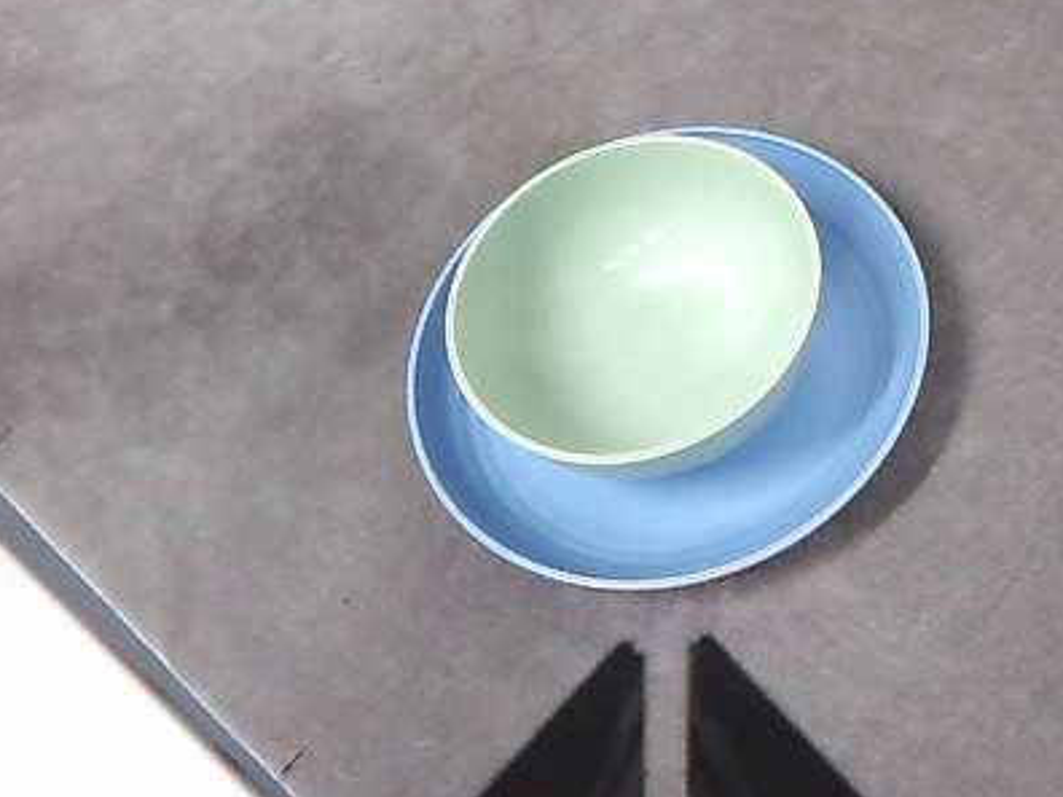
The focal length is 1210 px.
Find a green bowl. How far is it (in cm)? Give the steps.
Position in the image: (634, 293)
Endpoints: (452, 288), (811, 315)
Size in pixels = √((811 - 452)² + (315 - 288)²) = 360 px
True size ≈ 13.2 cm
Depth = focal length · true size / size in pixels = 1210 · 13.2 / 360 = 44.4 cm
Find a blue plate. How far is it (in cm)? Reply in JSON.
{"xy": [575, 527], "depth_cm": 44.5}
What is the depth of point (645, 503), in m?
0.44
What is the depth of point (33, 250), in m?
0.59
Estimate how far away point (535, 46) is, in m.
0.58
